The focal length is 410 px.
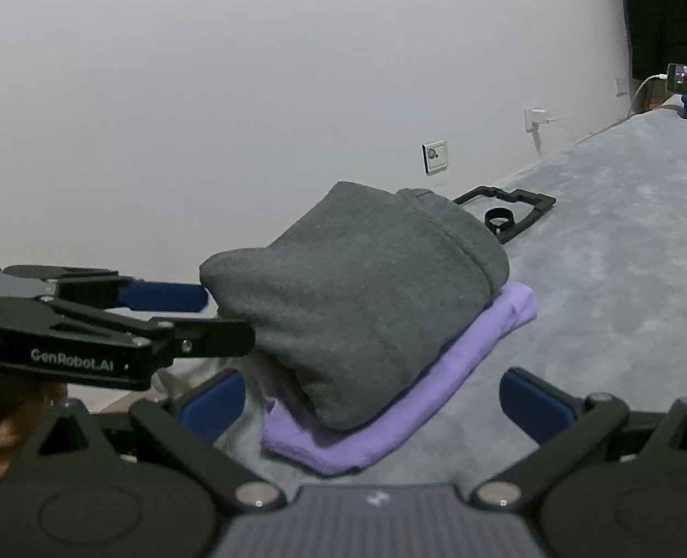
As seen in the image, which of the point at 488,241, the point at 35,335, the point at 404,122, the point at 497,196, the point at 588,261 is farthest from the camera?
the point at 404,122

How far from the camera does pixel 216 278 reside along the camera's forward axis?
0.24 meters

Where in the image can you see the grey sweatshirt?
[363,295]

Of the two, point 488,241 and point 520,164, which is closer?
point 488,241

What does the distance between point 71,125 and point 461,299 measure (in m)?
0.85

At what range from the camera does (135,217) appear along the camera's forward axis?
809 mm

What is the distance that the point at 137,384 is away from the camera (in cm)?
13.8

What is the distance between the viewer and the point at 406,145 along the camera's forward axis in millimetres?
1088

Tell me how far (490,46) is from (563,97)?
49.9cm

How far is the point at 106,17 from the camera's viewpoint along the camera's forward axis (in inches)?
24.26

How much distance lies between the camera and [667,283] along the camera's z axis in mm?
244

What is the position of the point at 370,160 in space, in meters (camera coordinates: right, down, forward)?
(0.070, -0.318, 1.052)

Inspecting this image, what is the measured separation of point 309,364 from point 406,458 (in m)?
0.07

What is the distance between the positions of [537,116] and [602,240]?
4.104 feet

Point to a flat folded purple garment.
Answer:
(411,394)

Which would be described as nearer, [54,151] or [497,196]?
[497,196]

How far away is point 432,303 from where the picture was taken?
21.6cm

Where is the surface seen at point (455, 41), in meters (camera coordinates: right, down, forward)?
(0.328, -0.726, 1.049)

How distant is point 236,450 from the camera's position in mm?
222
